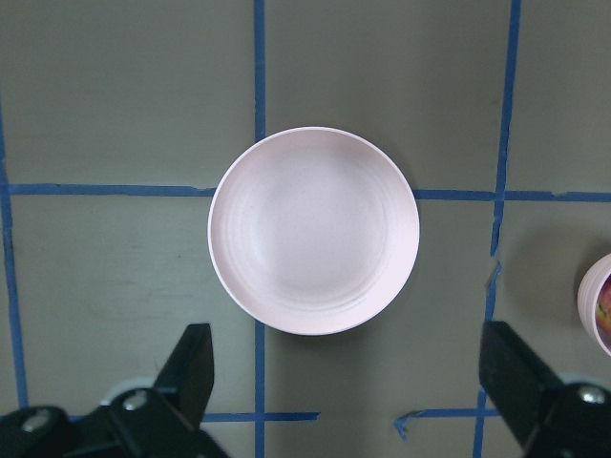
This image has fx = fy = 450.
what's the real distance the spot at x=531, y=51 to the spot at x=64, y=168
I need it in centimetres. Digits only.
46.0

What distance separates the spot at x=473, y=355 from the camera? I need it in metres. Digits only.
0.478

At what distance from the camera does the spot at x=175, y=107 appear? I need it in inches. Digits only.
16.4

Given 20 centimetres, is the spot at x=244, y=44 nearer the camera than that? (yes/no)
no

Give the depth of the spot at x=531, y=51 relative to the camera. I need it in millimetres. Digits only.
432

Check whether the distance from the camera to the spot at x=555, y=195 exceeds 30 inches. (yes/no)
no

